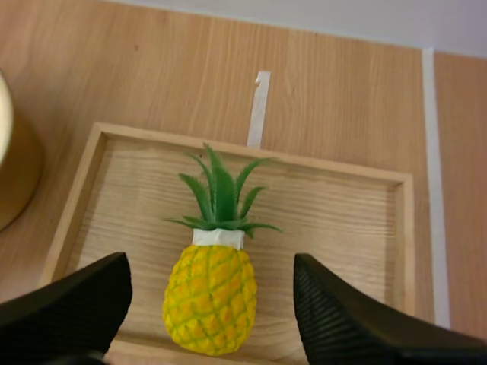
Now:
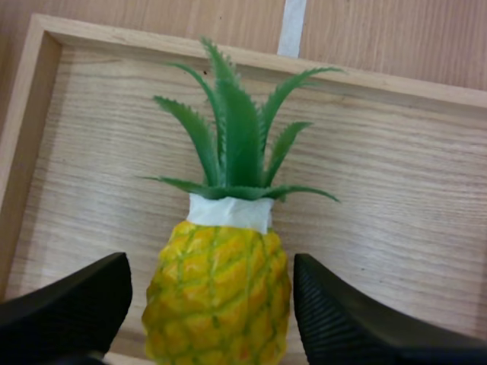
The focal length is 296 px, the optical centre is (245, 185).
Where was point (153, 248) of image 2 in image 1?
[163, 272]
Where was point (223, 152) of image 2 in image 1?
[214, 203]
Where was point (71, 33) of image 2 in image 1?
[118, 132]
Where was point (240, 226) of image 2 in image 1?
[224, 245]
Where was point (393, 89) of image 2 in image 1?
[316, 166]
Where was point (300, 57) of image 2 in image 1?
[261, 145]
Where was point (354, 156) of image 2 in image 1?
[297, 207]
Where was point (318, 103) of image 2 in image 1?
[273, 174]
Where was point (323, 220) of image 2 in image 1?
[279, 250]
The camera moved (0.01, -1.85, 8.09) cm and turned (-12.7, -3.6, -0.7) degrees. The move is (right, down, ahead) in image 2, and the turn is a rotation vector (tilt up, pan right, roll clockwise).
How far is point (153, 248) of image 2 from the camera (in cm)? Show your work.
Match in image 1: (163, 272)
Lens distortion: small
With the camera's turn undone = (163, 272) rotated by (12.7, 3.6, 0.7) degrees = (185, 202)
Shift in y = 202 − 248 = -46 px
Pixels from centre = 202 − 185 = 17 px
Depth = (focal length × move down − pixels from centre × move ahead) ÷ shift = (296 × (-1.85) − 17 × 8.09) ÷ (-46) = (-547.6 − 137.53) ÷ (-46) = -685.13 ÷ (-46) = 14.9 cm
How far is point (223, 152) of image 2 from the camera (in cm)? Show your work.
Match in image 1: (214, 203)
Lens distortion: small
With the camera's turn undone = (214, 203) rotated by (12.7, 3.6, 0.7) degrees = (233, 137)
Shift in y = 137 − 152 = -15 px
Pixels from centre = 137 − 185 = -48 px
Depth = (focal length × move down − pixels from centre × move ahead) ÷ shift = (296 × (-1.85) − (-48) × 8.09) ÷ (-15) = (-547.6 − (-388.32)) ÷ (-15) = -159.28 ÷ (-15) = 10.6 cm
